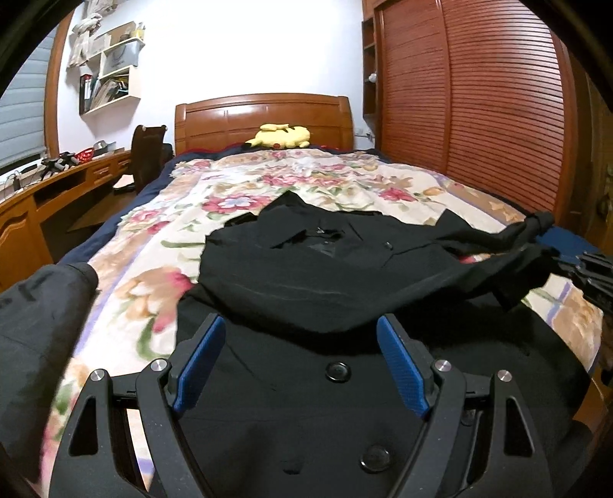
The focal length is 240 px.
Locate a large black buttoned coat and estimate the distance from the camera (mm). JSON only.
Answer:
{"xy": [307, 275], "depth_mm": 335}

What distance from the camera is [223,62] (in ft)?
4.178

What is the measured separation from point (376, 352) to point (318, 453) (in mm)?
120

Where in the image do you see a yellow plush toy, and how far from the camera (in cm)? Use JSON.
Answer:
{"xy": [282, 135], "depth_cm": 145.4}

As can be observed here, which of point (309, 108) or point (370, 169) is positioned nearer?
point (370, 169)

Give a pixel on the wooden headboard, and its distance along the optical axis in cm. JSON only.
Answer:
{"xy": [264, 118], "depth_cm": 150.7}

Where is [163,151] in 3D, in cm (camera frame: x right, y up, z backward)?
(-90.2, 70.2, -125.6)

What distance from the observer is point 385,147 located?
146.4 cm

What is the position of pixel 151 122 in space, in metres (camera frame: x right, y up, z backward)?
(-1.164, 1.067, -1.350)

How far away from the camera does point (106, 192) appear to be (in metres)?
1.126

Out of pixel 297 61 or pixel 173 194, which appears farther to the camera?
pixel 297 61

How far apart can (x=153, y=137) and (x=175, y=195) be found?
1.876 ft

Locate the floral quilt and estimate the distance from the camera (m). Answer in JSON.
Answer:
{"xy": [153, 237], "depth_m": 0.466}

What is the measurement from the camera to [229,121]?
1.461 metres

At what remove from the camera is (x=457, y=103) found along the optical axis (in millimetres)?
743

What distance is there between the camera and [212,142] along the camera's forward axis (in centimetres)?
148.8

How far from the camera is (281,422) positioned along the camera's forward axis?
0.160 meters

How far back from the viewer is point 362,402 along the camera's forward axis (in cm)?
17.6

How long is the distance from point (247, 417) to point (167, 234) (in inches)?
17.45

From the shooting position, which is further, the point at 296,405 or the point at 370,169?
the point at 370,169

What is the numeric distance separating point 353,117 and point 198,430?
81.06 inches

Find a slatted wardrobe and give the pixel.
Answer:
(479, 107)
